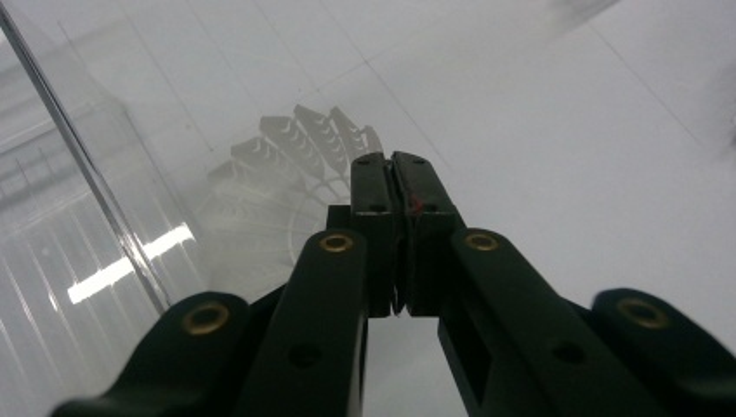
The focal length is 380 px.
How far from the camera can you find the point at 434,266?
8.7 cm

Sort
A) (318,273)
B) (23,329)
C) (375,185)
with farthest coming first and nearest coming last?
(23,329) → (375,185) → (318,273)

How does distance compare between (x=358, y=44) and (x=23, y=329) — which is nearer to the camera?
(x=23, y=329)

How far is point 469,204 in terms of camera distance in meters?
0.182

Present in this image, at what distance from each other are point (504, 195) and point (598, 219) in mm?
48

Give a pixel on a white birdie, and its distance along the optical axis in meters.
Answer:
(287,174), 0.181 meters

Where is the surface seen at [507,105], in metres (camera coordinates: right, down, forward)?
(0.073, -0.054, 0.197)

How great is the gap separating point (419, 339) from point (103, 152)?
0.170 meters

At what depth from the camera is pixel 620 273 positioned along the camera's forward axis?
17.8cm

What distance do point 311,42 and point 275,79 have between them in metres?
0.029

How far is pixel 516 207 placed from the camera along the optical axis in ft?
0.601

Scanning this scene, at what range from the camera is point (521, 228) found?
7.11 inches

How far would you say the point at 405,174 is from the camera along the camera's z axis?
0.340ft

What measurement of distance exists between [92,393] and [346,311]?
153 millimetres

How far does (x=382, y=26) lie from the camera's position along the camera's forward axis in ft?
0.668

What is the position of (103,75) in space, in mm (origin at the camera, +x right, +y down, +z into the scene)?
(-133, -67, 187)

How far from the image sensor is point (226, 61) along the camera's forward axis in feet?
0.634
